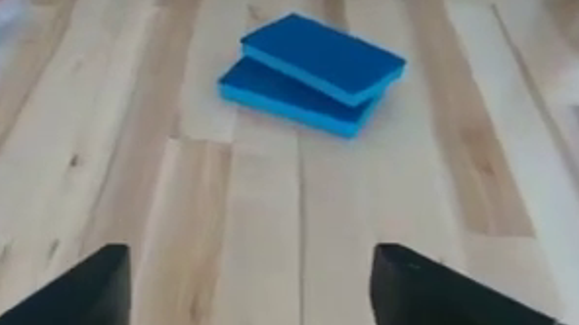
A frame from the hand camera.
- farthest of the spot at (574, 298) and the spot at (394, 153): the spot at (394, 153)
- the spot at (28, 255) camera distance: 341 mm
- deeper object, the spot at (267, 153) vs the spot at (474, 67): the spot at (474, 67)
